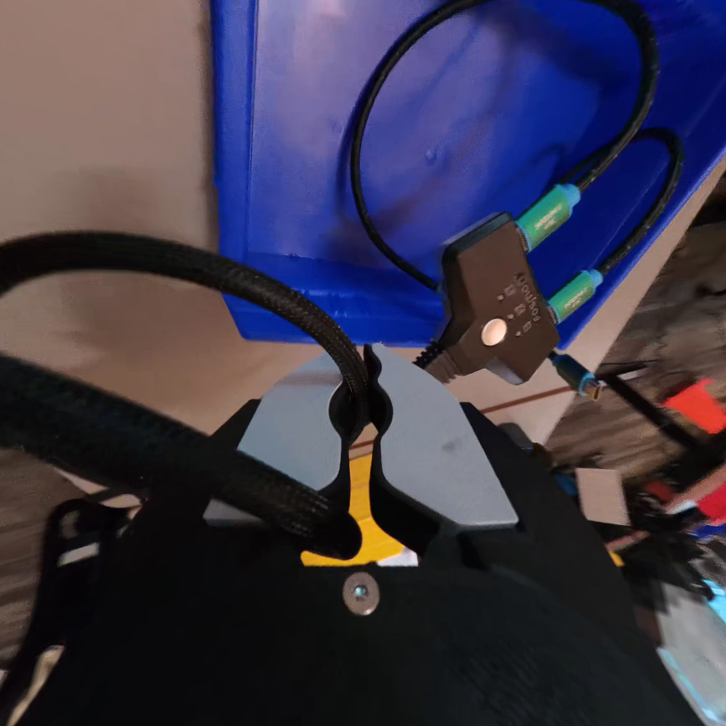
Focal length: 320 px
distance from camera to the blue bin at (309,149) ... 22.7 cm
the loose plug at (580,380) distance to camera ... 22.1 cm
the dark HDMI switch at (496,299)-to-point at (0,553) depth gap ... 137.1 cm
